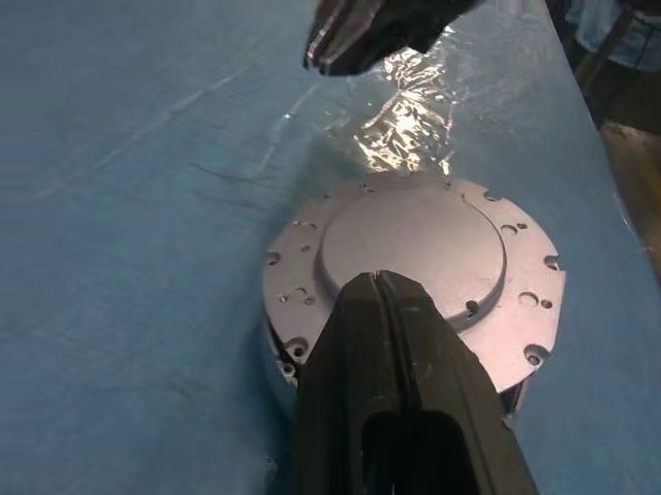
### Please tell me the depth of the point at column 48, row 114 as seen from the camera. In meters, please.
About 0.240 meters.

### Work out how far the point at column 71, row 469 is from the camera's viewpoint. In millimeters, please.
I'd say 121 millimeters.

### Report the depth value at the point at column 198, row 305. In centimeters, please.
It's 16.7 centimeters away.

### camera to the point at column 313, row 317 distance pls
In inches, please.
Its depth is about 4.6 inches.

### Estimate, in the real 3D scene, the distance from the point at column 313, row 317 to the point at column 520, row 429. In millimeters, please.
Around 95 millimeters, point to point.

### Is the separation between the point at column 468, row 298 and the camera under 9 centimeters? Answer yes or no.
no

